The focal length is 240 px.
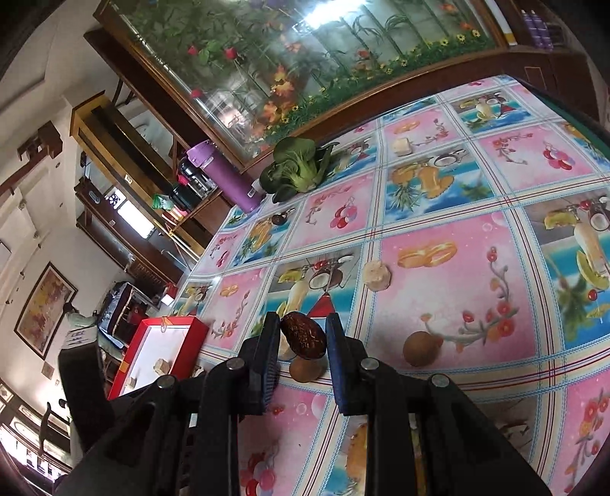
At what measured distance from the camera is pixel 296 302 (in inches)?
9.62

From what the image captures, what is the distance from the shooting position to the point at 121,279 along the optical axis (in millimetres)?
3682

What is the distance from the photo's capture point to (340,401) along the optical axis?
6.5cm

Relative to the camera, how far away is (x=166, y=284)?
3492 mm

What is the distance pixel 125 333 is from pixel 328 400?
4.307m

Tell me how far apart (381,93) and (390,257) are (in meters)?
1.088

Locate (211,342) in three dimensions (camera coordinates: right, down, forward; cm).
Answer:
(-12.5, 11.7, 29.2)

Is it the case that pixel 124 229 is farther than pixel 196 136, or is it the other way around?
pixel 124 229

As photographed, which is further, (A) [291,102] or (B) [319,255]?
(A) [291,102]

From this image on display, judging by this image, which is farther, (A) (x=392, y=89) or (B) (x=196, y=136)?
(B) (x=196, y=136)

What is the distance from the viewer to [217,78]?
1060 millimetres

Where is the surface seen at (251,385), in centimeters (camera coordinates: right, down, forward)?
(-1.6, 4.0, 6.6)

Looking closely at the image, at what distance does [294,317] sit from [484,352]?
0.119 m

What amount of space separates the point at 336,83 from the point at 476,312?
1300mm

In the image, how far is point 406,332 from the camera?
149mm

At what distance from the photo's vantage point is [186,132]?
1.387 metres

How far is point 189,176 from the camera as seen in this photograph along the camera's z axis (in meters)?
1.715

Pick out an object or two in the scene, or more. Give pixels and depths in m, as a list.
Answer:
- pale peeled banana chunk (377, 276): 0.183 m
- round brown longan (305, 369): 0.159 m
- wrinkled dark-red date (303, 335): 0.110 m
